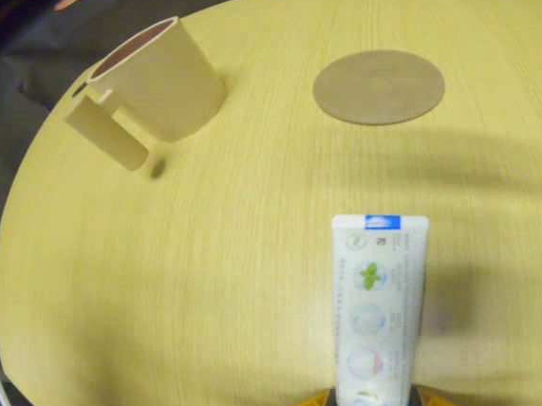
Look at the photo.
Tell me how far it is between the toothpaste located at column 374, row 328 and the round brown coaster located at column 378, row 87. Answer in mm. 180 mm
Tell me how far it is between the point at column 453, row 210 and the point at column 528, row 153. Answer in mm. 73 mm
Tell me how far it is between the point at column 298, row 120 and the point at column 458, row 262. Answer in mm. 145 mm
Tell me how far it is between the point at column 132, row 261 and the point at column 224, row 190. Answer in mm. 94 mm
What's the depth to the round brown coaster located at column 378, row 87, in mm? 194 mm
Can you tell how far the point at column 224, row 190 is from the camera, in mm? 199 mm
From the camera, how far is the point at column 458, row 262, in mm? 124 mm
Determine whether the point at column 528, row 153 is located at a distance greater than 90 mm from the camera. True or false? true
